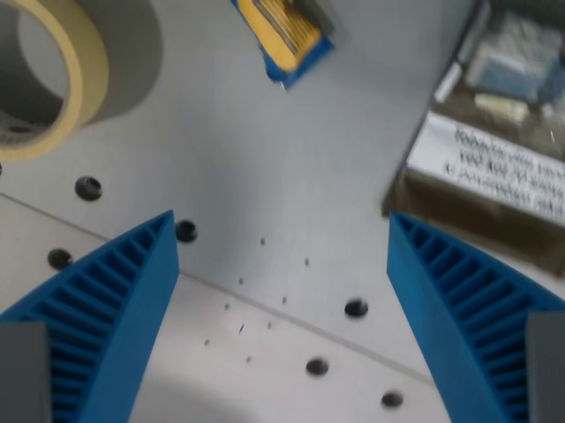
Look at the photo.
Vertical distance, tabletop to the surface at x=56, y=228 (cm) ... 0.0
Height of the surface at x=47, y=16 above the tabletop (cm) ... 4.9
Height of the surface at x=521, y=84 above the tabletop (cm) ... 2.2
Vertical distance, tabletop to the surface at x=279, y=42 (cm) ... 3.1
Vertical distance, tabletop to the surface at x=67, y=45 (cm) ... 5.0
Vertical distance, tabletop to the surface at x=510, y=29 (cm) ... 2.9
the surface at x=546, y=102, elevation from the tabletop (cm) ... 1.7
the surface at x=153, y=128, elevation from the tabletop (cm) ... 0.0
